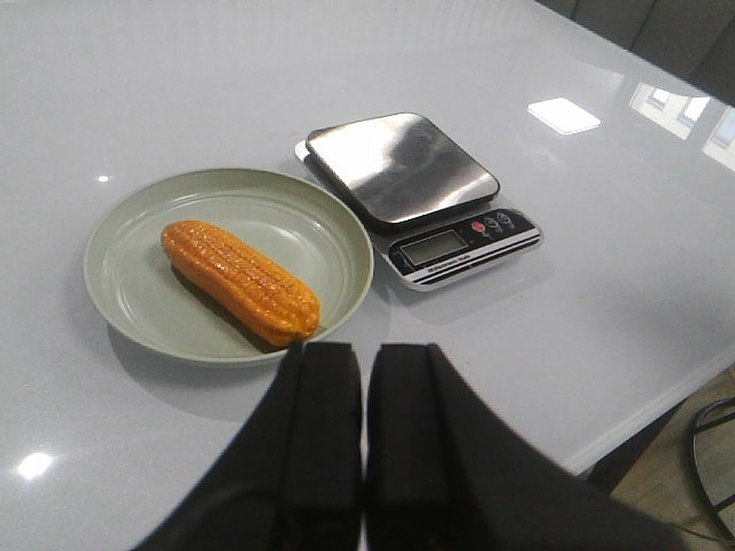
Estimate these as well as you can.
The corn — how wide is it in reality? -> 4.3 cm.
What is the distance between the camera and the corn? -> 36.0 cm.
